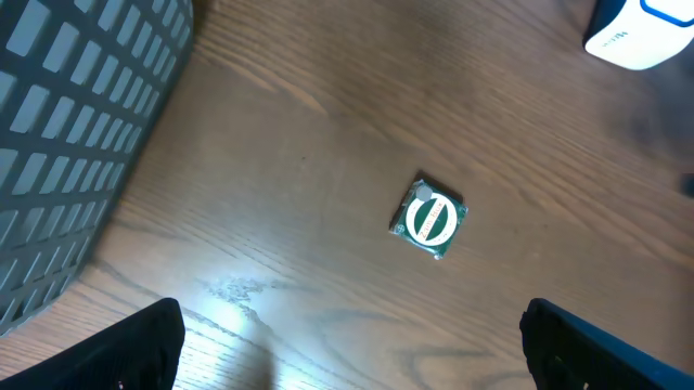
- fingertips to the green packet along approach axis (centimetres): 25.9
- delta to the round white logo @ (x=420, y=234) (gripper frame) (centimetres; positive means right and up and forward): [7.5, -13.0, 24.9]
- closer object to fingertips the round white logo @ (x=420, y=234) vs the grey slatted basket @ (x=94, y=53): grey slatted basket
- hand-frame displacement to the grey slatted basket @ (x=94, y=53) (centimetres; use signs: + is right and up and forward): [-15.4, 5.7, 15.6]
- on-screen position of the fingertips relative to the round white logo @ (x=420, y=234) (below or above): below
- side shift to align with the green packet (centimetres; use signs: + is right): 8.5
